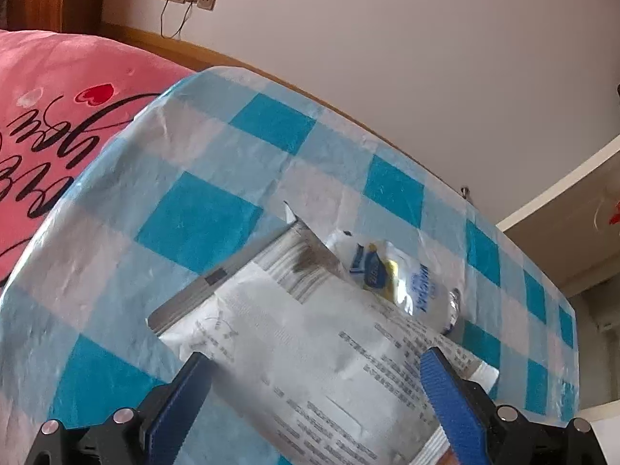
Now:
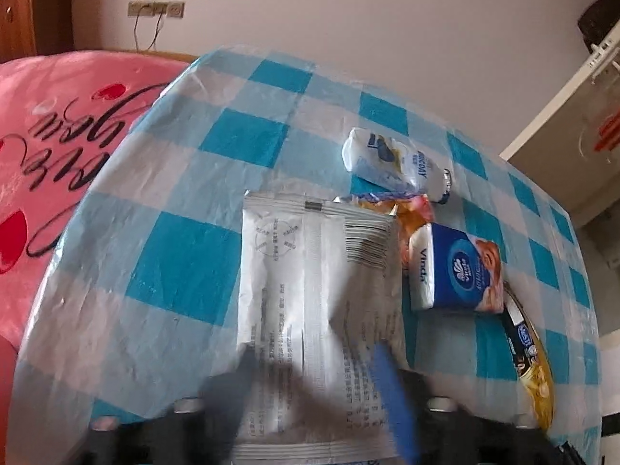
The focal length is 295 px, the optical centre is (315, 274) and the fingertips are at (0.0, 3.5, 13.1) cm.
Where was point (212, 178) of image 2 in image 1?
[143, 291]
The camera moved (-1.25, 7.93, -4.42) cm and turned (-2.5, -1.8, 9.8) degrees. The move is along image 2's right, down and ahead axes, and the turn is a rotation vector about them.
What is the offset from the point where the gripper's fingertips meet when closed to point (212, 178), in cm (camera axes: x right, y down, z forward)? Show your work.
Same point in image 1: (143, 291)
Lens distortion: too large to triangulate
Depth by eye ≈ 17.4 cm
Right of the camera ≈ -6.7 cm
Down from the camera ≈ -6.2 cm
From the fingertips = (right, down, depth) − fingertips = (-6.7, -6.2, 17.4) − (0.0, 3.5, 13.1) = (-6.7, -9.7, 4.3) cm
Would closing now pinch that exact spot? no
